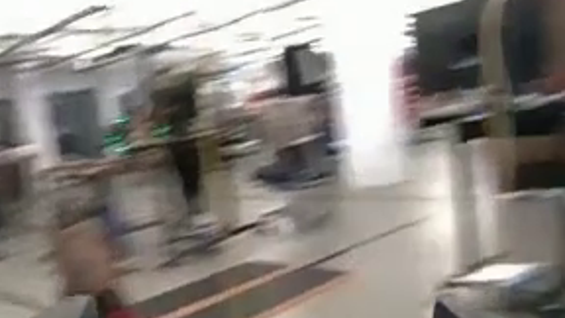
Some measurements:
Is pixel <514, 89> nearer to the camera than pixel <18, 240>, or the other way round? Answer in JSON.

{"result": "pixel <514, 89>"}

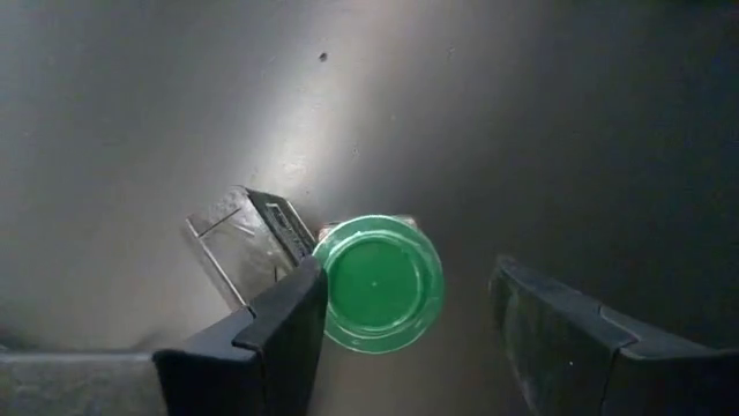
Is pixel <34, 232> nearer to the camera than pixel <241, 215>, or the other way round? Answer in JSON.

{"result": "pixel <241, 215>"}

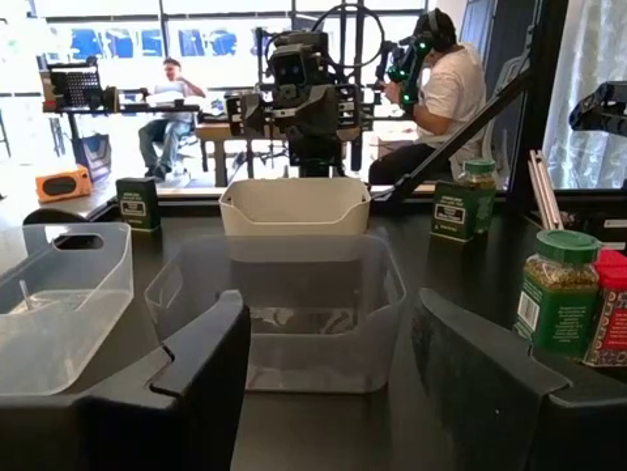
Is pixel <51, 234> nearer to the camera than pixel <521, 349>, or the other way round? Answer in JSON.

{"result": "pixel <521, 349>"}

